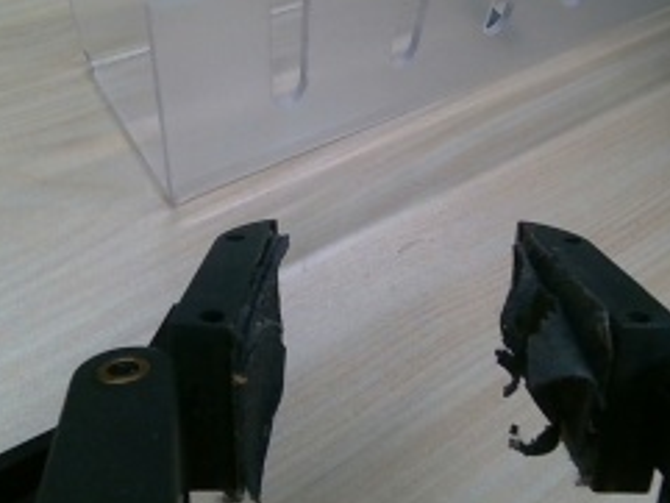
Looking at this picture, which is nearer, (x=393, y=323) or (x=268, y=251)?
(x=268, y=251)

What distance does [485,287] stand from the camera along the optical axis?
6.93 inches

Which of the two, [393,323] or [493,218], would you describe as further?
[493,218]

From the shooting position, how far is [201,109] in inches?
5.73

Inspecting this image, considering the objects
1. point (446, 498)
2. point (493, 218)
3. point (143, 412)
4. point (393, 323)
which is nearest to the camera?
point (143, 412)

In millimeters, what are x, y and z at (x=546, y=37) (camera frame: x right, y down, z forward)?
(78, -79, 219)

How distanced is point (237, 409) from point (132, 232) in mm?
108

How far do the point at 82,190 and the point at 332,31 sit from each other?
86 mm

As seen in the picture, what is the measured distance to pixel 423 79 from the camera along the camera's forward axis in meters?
0.192

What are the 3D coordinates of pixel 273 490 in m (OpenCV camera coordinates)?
(-0.014, 0.055, 0.139)

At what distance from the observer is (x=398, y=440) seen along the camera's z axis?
0.489 ft

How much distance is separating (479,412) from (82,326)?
0.104 meters

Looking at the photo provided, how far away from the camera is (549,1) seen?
0.653ft

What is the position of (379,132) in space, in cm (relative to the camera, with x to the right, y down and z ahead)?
(1.5, -4.1, 20.4)

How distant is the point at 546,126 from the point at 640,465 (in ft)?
0.531

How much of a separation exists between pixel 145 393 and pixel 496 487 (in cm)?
10.6

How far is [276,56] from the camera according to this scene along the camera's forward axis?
0.481ft

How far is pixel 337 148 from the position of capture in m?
0.197

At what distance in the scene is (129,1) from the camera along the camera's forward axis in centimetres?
18.8

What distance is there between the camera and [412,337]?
16.5 centimetres

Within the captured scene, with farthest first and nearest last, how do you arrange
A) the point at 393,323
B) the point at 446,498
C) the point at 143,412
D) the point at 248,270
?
the point at 393,323 → the point at 446,498 → the point at 248,270 → the point at 143,412

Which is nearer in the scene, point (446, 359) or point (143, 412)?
point (143, 412)

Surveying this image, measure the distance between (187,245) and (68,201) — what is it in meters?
0.037
